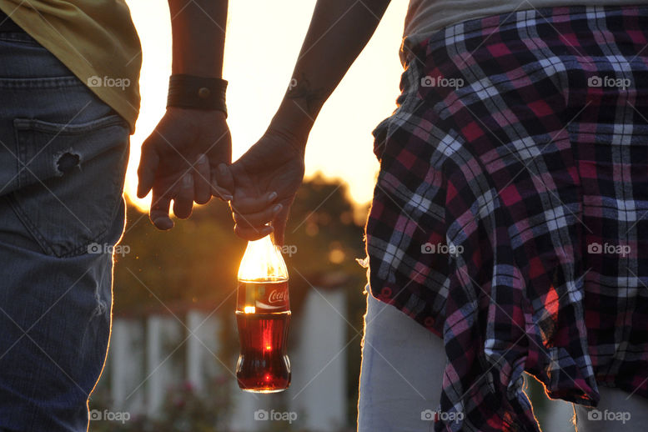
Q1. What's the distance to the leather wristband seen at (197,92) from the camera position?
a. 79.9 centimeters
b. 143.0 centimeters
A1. b

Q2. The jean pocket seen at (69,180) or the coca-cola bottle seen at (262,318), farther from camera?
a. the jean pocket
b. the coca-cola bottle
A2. b

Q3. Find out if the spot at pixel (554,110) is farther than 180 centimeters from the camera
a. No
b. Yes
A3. a

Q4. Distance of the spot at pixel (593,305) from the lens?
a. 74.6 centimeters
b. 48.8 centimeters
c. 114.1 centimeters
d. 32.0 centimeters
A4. c

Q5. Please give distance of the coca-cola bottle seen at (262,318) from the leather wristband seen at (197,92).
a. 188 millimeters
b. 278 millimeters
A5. b

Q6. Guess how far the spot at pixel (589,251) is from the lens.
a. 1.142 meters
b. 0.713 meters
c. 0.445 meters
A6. a

